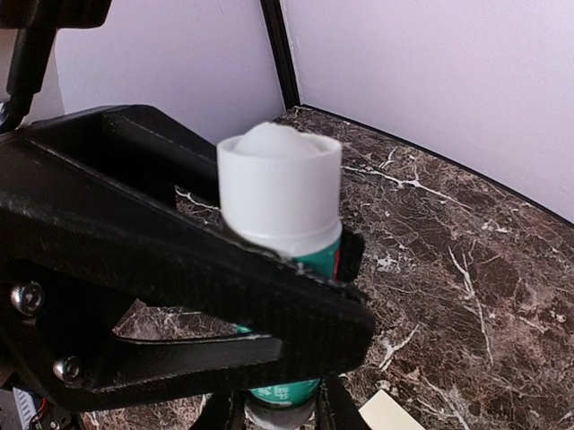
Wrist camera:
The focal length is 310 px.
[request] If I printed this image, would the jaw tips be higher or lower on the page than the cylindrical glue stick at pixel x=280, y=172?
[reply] lower
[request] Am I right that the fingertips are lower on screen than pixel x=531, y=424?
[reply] no
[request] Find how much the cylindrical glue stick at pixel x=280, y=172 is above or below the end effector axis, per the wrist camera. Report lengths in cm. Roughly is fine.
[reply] 7 up
